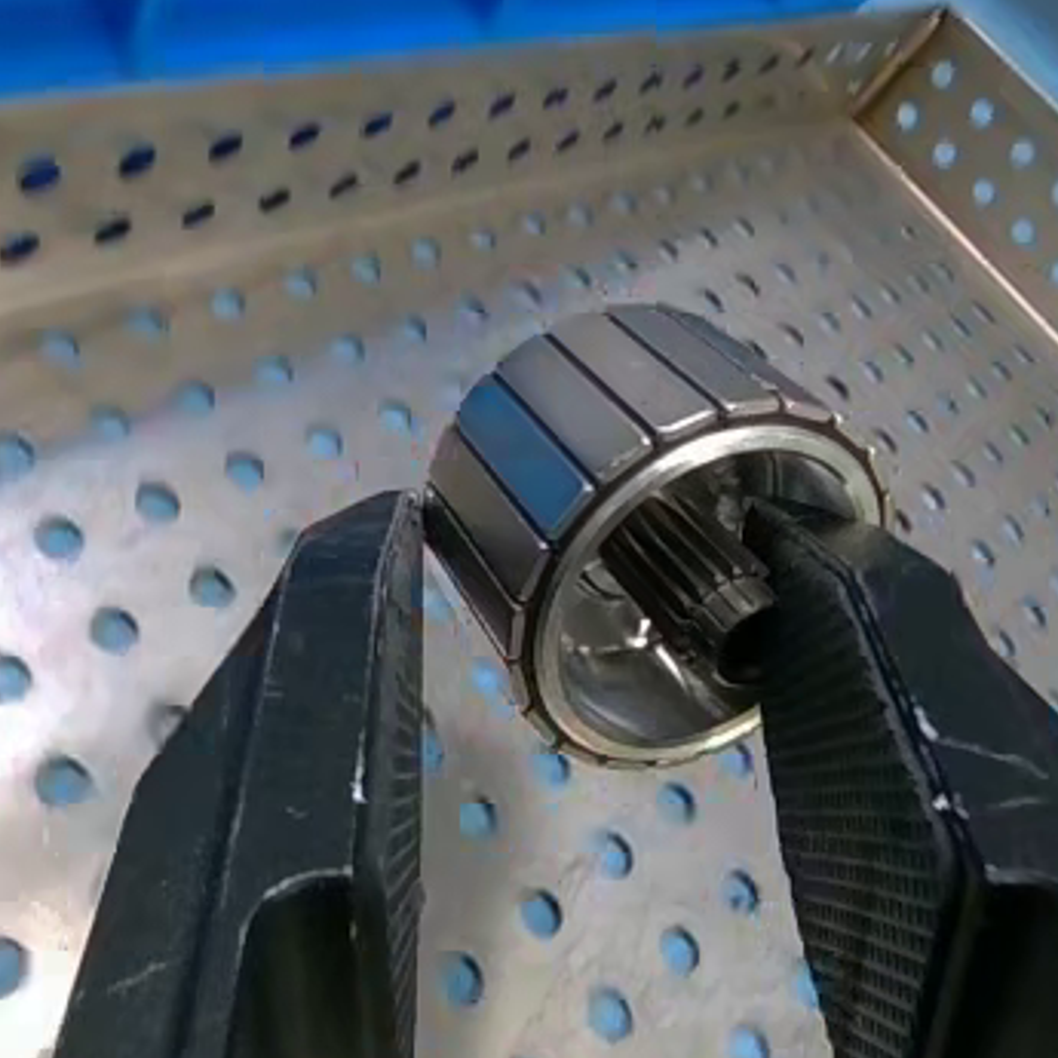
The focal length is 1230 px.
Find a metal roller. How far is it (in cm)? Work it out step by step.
Location: (599, 470)
Edges: (518, 705), (745, 348)
Size in pixels = sqrt((745 - 518)**2 + (705 - 348)**2) = 423 px
Real size ~ 3.4 cm
Depth = focal length * real size / size in pixels = 1230 * 3.4 / 423 = 9.9 cm
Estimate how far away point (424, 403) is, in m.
0.20
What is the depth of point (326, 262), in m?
0.21
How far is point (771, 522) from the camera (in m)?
0.09
